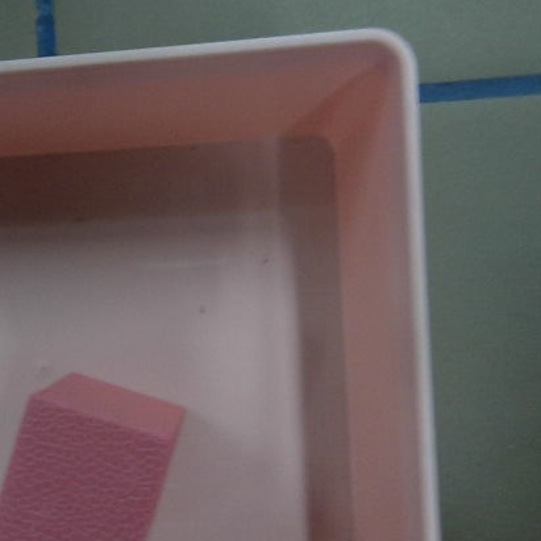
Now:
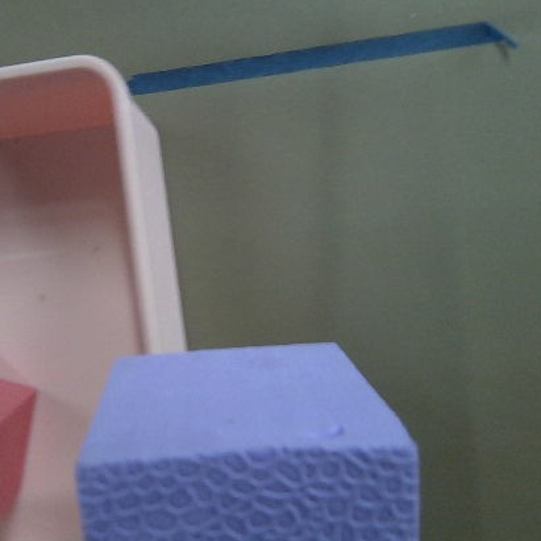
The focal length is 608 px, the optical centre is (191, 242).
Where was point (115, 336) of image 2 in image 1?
[277, 355]
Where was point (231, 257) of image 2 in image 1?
hidden
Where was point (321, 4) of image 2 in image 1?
[508, 40]
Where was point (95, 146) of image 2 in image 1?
[273, 158]
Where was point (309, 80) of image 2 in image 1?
[495, 110]
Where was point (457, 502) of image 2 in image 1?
out of view
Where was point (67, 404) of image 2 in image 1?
[218, 429]
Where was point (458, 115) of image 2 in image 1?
out of view
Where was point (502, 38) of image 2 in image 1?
out of view
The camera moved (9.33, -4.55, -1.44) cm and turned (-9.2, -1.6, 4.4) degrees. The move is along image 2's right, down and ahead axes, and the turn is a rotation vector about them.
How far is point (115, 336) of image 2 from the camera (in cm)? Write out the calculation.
Match in image 1: (277, 355)
Lens distortion: small
Corrected for the turn = (277, 355) rotated by (9.2, 1.6, -4.4) degrees = (298, 249)
Parallax in x = 298 - 115 = 183 px
Pixels from centre = 298 - 191 = 107 px
Depth = (focal length * move right - pixels from centre * move ahead) / parallax = (608 * 9.33 - 107 * (-1.44)) / 183 = (5672.64 - (-154.08)) / 183 = 5826.72 / 183 = 31.8 cm
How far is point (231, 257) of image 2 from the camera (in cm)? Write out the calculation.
Match in image 1: hidden, so can't triangulate
Depth: about 30.7 cm
